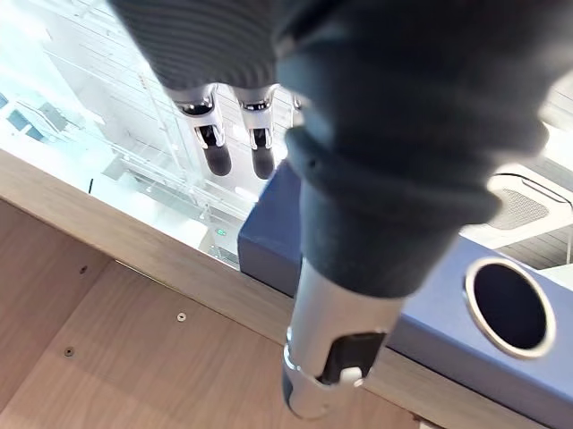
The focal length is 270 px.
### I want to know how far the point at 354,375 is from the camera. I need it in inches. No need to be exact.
3 inches

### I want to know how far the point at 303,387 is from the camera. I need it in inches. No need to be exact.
4 inches

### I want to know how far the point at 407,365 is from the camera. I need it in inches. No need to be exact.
5 inches

